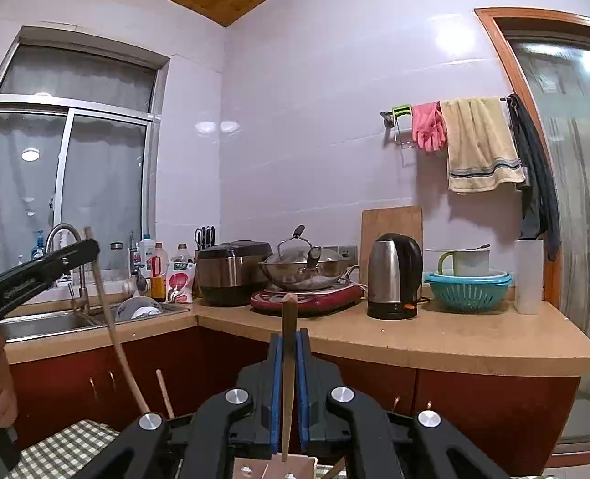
[request] The spot at [311, 291] to the spot at [147, 282], how far? In inches, please. Number only.
[reply] 31.3
[request] Of the two, the spot at [474, 206] and the spot at [363, 175], which one is farther back?
[reply] spot at [363, 175]
[request] Compute the depth of the spot at [85, 118] in camera coordinates. In inches, please. Number only.
[reply] 47.0
[request] From the camera, how far is the spot at [147, 282]? In inches, please. Number only.
[reply] 46.1
[request] Which of these is closer to the viewer: the spot at [492, 447] or the spot at [311, 291]?
[reply] spot at [492, 447]
[request] I want to know how far the spot at [281, 67] is from the camera. In inches, please. Number only.
[reply] 57.7
[request] How much distance lies between the spot at [85, 118] and the spot at [363, 175], point to point? In inches, please. Number only.
[reply] 62.4
[request] Taking depth into account, what's the distance between the spot at [492, 447] and the spot at [281, 67]? In inches, please. Number only.
[reply] 75.2
